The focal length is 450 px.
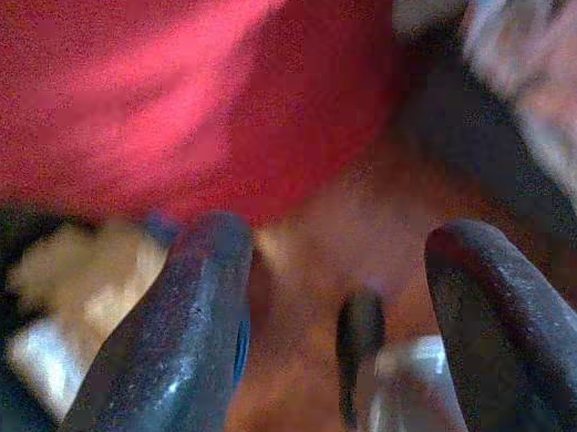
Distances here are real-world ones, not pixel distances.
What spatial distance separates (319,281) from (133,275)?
27.4 cm

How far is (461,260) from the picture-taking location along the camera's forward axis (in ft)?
0.272

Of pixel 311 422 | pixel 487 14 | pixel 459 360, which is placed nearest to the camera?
pixel 459 360

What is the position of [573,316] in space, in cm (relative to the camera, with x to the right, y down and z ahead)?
(4.1, 1.5, 6.3)

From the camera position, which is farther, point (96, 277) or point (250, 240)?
point (96, 277)

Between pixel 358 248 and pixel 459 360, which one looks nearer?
pixel 459 360

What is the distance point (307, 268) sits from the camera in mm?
670

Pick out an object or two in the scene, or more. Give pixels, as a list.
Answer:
- red pillow [158,72]

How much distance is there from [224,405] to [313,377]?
629 mm

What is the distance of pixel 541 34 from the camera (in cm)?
29.4

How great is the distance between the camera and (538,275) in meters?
0.072

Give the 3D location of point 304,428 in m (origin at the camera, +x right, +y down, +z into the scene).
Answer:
(0.023, 0.314, 0.658)

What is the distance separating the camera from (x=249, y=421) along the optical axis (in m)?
0.661

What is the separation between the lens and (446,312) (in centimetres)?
9.2

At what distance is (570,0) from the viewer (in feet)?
0.842

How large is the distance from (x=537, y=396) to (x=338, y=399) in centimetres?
65.3

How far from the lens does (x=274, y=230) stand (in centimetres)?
67.4
